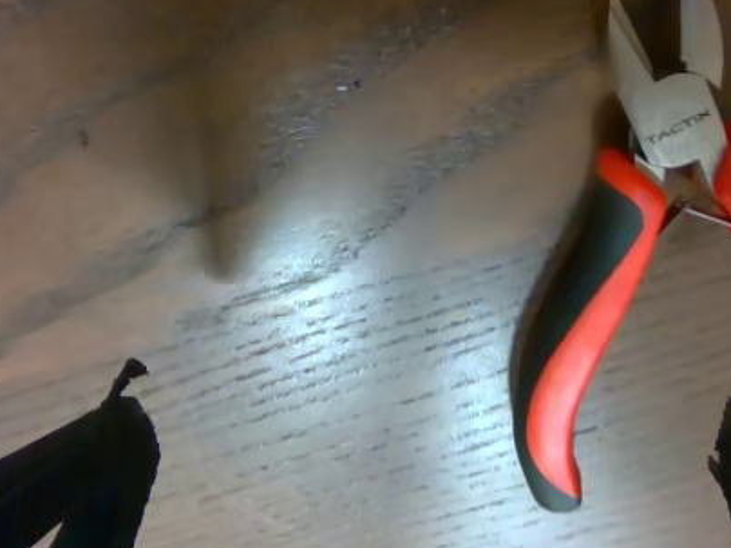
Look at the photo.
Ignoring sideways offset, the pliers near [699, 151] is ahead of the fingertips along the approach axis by 2 cm.
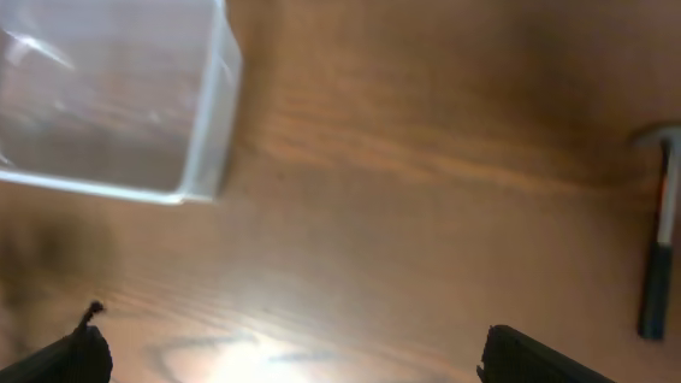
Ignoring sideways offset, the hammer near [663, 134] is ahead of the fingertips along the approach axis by 27 cm.
